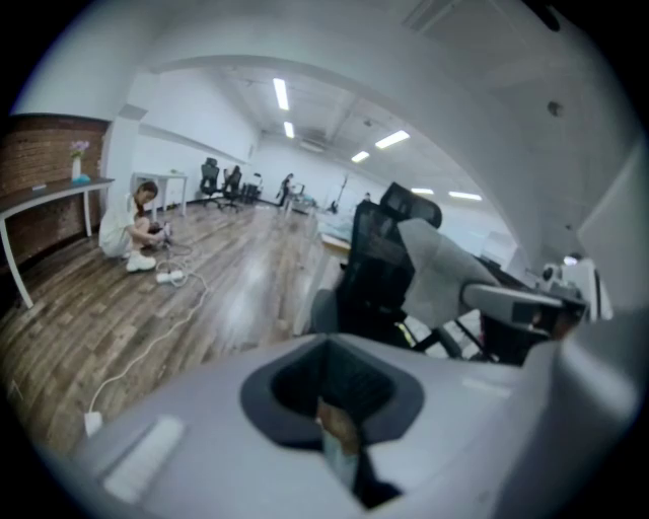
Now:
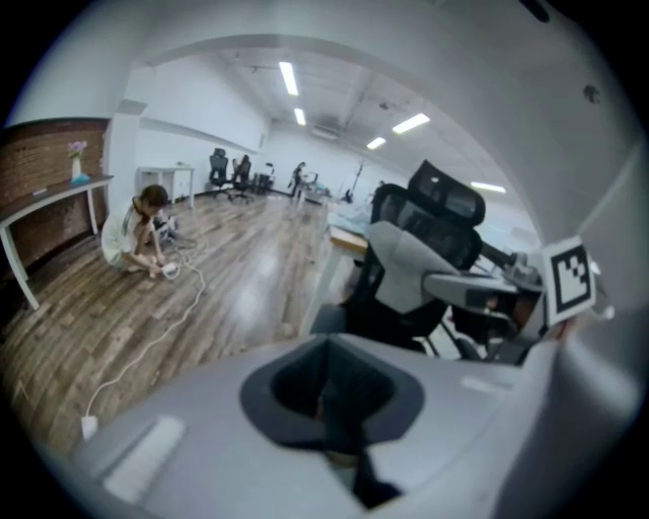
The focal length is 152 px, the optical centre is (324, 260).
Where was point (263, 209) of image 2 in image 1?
[252, 218]
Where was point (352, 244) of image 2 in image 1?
[341, 248]
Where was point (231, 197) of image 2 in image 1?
[221, 206]
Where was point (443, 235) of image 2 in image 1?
hidden
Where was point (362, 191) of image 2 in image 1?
[347, 202]
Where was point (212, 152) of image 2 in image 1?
[204, 161]
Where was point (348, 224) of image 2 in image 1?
[335, 232]
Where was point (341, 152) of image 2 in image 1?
[327, 165]
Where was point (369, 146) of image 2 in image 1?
[353, 159]
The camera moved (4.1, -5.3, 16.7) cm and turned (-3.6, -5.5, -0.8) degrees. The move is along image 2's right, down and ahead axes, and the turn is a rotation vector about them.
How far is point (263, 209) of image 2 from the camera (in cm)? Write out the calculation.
Same point in image 1: (252, 218)
Lens distortion: small
With the camera's turn undone = (252, 218) rotated by (3.6, 5.5, 0.8) degrees = (269, 209)
Shift in x = 269 - 263 = 6 px, too small to triangulate
Depth: about 327.9 cm
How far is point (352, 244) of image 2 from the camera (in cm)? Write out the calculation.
Same point in image 1: (341, 248)
Lens distortion: small
With the camera's turn undone = (341, 248) rotated by (3.6, 5.5, 0.8) degrees = (356, 238)
Shift in y = 238 - 244 = -6 px, too small to triangulate
Depth: about 57.3 cm
